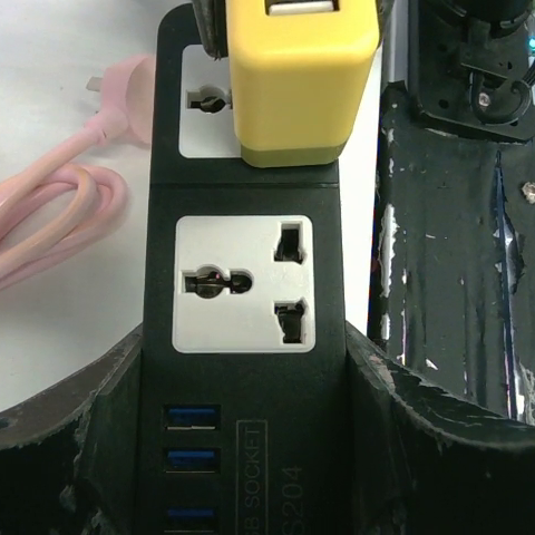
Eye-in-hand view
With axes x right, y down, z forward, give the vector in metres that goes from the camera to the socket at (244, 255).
(-0.002, -0.003, 0.118)
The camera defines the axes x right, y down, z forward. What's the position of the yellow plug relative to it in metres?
(0.008, -0.038, 0.081)
